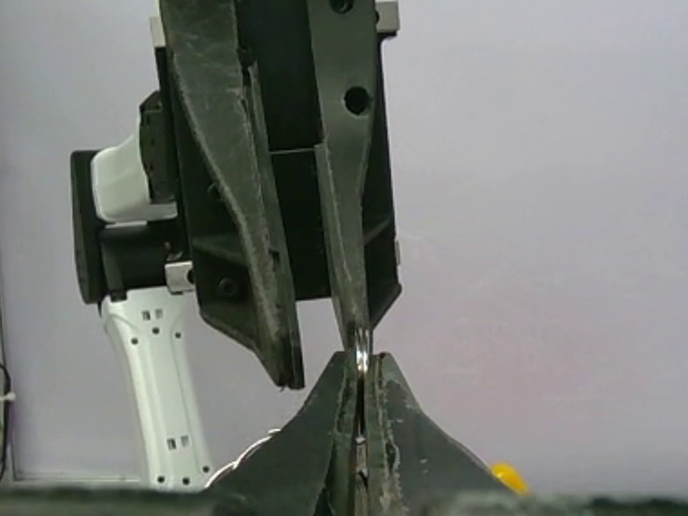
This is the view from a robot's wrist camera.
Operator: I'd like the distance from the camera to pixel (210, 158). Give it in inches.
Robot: 7.6 inches.
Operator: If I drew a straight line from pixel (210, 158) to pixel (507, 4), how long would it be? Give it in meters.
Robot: 0.635 meters.
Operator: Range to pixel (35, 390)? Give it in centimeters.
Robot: 81.3 centimeters.
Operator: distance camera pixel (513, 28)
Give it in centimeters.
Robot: 75.0 centimeters.
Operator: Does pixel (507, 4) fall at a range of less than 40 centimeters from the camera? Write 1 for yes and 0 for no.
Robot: 0
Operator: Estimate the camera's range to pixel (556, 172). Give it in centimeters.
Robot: 79.5 centimeters.
